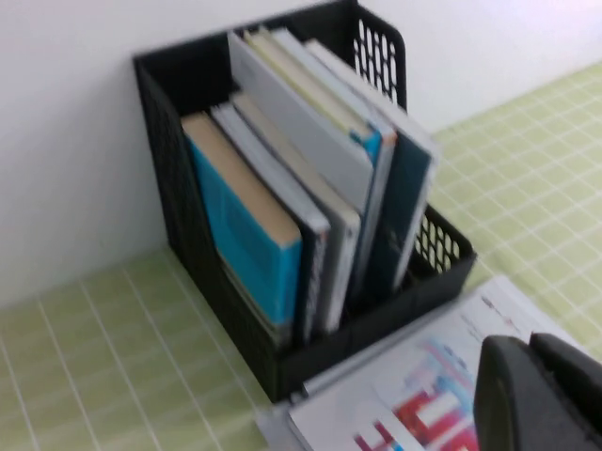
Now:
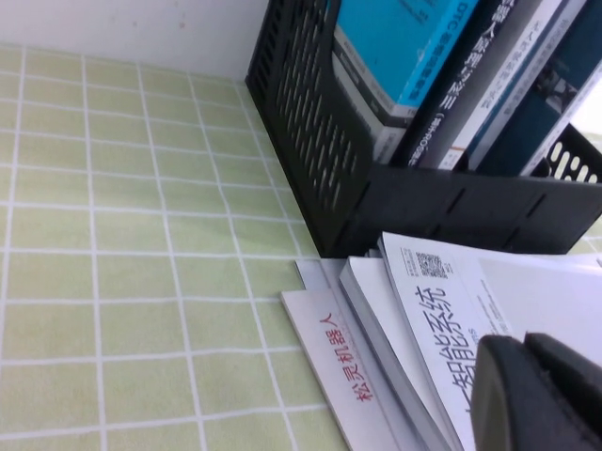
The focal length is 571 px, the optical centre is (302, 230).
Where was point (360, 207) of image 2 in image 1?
[282, 379]
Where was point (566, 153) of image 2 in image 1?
[431, 223]
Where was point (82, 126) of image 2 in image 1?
[65, 374]
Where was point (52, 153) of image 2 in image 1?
[56, 416]
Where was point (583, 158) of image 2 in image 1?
[443, 228]
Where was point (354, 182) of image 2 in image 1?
[271, 366]
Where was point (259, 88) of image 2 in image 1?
[181, 252]
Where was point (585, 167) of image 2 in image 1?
[447, 235]
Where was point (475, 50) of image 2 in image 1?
[312, 285]
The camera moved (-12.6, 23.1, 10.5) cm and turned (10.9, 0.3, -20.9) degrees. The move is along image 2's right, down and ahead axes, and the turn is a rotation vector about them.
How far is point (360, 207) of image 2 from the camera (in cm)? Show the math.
Match in image 1: (282, 379)
Lens distortion: small
Without the rotation = (282, 379) rotated by (-10.9, -0.3, 20.9) degrees = (202, 481)
Parallax in y = 481 - 207 = 274 px
Pixels from centre = 481 - 230 = 251 px
Depth = (focal length * move down - pixels from centre * move ahead) / parallax = (571 * 23.1 - 251 * 10.5) / 274 = (13190.1 - 2635.5) / 274 = 10554.6 / 274 = 38.5 cm
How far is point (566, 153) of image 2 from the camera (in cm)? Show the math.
Match in image 1: (431, 223)
Lens distortion: small
Without the rotation = (431, 223) rotated by (-10.9, -0.3, 20.9) degrees = (405, 378)
Parallax in y = 378 - 153 = 225 px
Pixels from centre = 378 - 230 = 148 px
Depth = (focal length * move down - pixels from centre * move ahead) / parallax = (571 * 23.1 - 148 * 10.5) / 225 = (13190.1 - 1554) / 225 = 11636.1 / 225 = 51.7 cm
